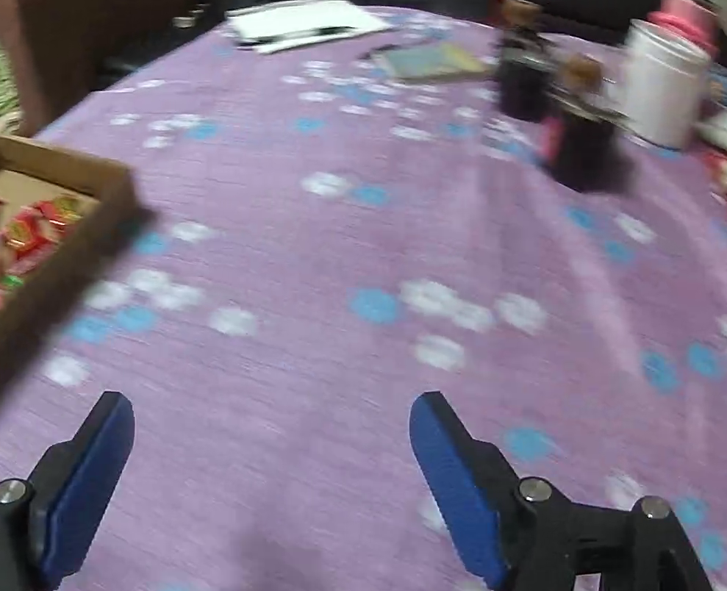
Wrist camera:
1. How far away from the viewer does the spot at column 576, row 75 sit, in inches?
approximately 10.6 inches
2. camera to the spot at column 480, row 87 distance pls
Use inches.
approximately 16.5 inches
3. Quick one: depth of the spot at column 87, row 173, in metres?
approximately 0.268 metres
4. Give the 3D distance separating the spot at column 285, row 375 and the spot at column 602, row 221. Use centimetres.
approximately 23.5 centimetres
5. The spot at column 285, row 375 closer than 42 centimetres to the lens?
yes
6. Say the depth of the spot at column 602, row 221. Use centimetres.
approximately 28.2 centimetres
